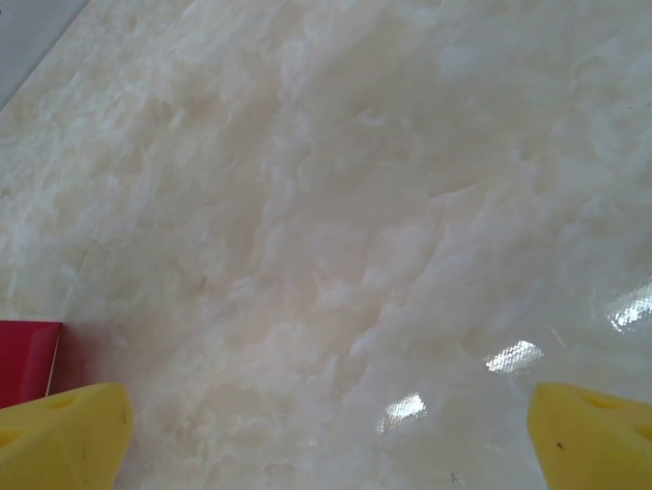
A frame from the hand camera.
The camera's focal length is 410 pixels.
> Where along the depth axis is point (x=67, y=458), counting from the camera?
Depth: 0.073 metres.
> How far is point (x=310, y=312) from where the picture was taken?
Point (x=310, y=312) sits about 0.218 metres away.
> what is distance of point (x=360, y=169) to the camera
The camera is 0.221 metres from point (x=360, y=169).
> is the camera less than 0.1 metres away from point (x=132, y=235)
True or false?
False
> Between point (x=310, y=312) and point (x=627, y=383), what's the distance?
Roughly 0.140 metres in a straight line.
> the depth at point (x=88, y=228)?
That's 0.325 metres.
> What is the distance between the camera and point (x=627, y=383)?
About 0.150 metres.
